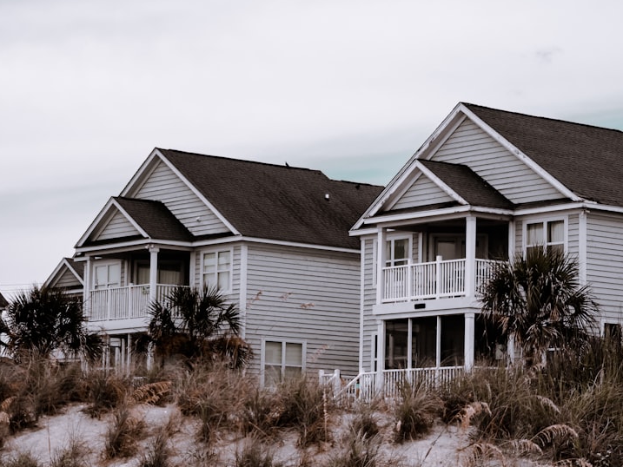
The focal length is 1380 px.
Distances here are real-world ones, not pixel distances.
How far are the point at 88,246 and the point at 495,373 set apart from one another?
30.4 m

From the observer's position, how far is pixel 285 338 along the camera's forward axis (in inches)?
1786

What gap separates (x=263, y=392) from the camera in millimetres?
19708

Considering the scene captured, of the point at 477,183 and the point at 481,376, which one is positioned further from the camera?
the point at 477,183

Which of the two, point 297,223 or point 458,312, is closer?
point 458,312

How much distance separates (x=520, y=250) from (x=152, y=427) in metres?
19.8

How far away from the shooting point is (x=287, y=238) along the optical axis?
149ft

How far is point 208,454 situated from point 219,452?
0.62ft

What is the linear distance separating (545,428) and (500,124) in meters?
23.1

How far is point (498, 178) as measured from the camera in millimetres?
39086

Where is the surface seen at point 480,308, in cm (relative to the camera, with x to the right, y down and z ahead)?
(442, 197, 3628)

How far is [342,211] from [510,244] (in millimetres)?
12606

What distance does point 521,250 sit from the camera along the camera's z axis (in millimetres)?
37783

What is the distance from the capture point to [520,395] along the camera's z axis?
18288mm

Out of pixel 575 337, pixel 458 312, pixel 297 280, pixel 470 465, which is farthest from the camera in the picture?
pixel 297 280

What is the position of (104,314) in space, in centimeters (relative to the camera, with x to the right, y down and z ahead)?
(-693, 272, 4632)

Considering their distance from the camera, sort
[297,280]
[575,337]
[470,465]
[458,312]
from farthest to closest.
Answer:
[297,280] > [458,312] > [575,337] > [470,465]

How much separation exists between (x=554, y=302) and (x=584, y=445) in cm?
1320

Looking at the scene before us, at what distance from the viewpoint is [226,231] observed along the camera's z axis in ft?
148

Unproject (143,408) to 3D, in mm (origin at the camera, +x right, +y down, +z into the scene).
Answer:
(-2525, 2636, 20809)

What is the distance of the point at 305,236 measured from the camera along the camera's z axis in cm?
4619

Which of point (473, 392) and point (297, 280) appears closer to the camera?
point (473, 392)

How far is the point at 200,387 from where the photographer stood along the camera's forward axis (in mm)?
20484
